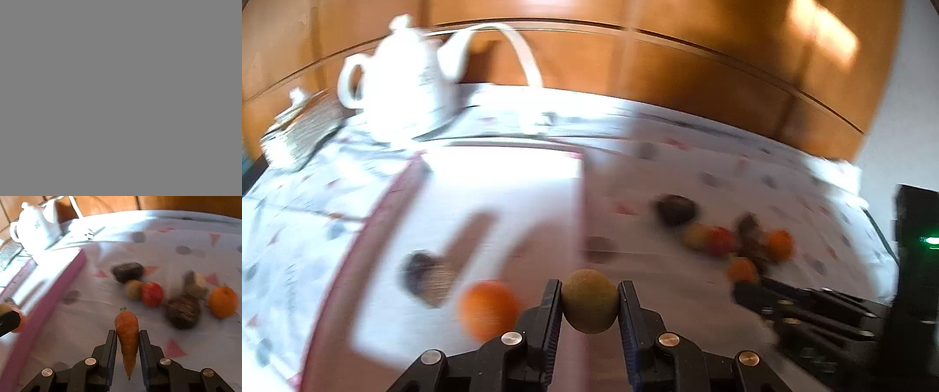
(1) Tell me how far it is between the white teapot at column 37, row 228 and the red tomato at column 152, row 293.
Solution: 41.6 cm
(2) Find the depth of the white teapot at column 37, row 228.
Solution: 36.3 cm
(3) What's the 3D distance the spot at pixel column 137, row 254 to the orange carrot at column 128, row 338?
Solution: 18.7 cm
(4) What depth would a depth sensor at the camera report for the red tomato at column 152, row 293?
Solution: 16.8 cm
